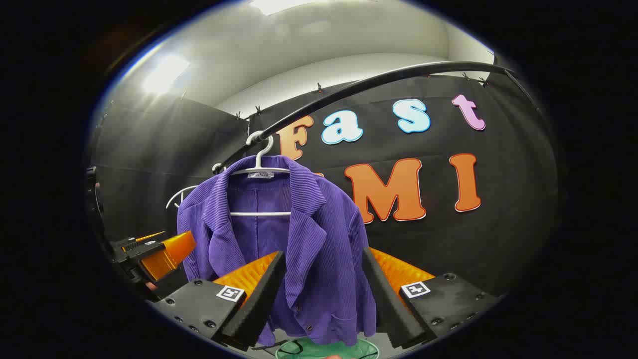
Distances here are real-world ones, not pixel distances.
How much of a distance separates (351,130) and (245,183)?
30.28 inches

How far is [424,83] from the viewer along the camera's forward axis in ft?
2.354

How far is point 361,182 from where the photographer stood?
843mm

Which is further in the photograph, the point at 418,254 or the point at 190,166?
the point at 190,166

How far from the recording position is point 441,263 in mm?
571

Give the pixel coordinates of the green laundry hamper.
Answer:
(324, 350)

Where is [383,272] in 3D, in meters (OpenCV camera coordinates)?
(0.048, 0.076, 0.097)

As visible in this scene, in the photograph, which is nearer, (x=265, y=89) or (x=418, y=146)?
(x=418, y=146)

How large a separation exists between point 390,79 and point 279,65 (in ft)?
7.896

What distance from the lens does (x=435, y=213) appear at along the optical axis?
645mm

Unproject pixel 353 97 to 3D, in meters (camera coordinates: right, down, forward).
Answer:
(0.231, -0.677, 0.957)

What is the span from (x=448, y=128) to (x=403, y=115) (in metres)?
0.292

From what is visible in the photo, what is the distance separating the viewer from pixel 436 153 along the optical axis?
26.47 inches

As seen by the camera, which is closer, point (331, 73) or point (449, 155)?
point (449, 155)

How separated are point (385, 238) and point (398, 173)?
0.389 metres

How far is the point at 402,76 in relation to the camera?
121 mm

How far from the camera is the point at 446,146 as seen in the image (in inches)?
25.37

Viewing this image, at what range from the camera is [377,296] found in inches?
3.18
